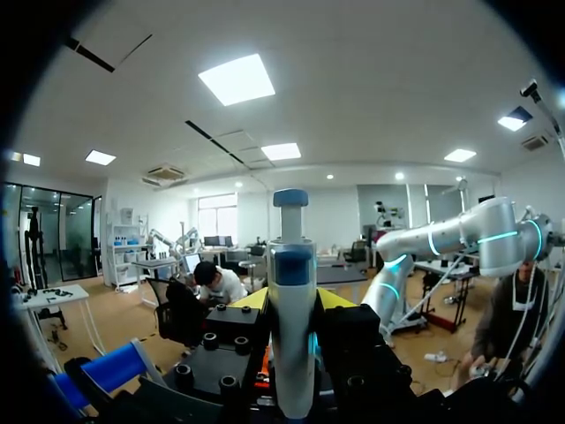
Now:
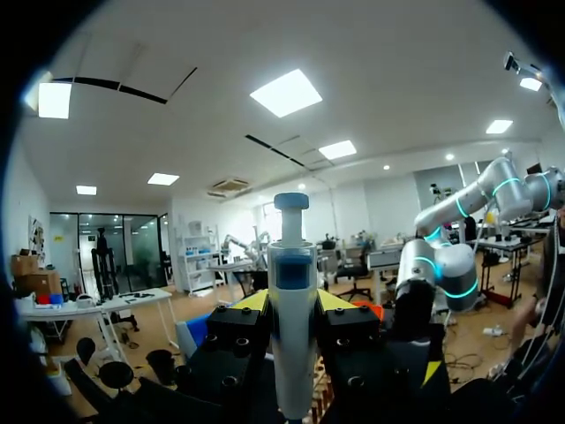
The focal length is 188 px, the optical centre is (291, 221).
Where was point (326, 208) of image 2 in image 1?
[261, 211]
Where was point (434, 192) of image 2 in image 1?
[379, 210]
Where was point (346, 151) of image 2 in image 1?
[290, 154]
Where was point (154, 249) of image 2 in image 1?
[86, 234]
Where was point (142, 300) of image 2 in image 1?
[62, 299]
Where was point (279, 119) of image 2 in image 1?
[224, 108]
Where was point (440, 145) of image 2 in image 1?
[391, 163]
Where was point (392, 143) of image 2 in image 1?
[341, 153]
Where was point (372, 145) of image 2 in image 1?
[319, 152]
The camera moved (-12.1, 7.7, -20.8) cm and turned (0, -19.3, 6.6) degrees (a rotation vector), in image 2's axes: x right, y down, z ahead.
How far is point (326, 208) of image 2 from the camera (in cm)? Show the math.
In image 1: (261, 211)
Lens distortion: small
With the camera's turn undone = (261, 211) rotated by (0, 19.3, -6.6) degrees = (324, 211)
Disparity in y = 211 - 208 = 3 px, too small to triangulate
Depth by eye: about 571.5 cm
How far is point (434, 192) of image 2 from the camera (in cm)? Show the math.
In image 1: (379, 210)
Lens distortion: too large to triangulate
Depth by eye: about 185.7 cm
